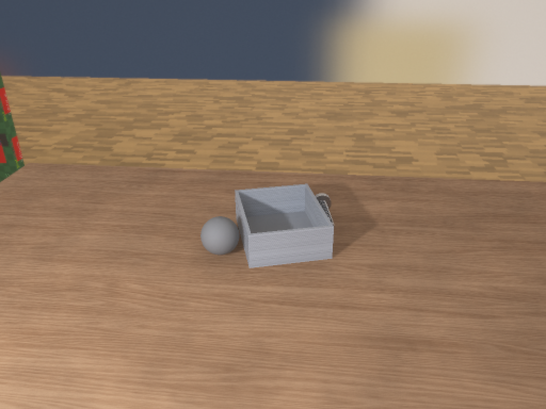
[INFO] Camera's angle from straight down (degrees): 63 deg
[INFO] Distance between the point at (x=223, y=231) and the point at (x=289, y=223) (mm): 101 mm
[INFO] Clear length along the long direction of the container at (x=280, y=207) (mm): 97 mm
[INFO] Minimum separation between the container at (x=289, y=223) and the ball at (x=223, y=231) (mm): 5 mm
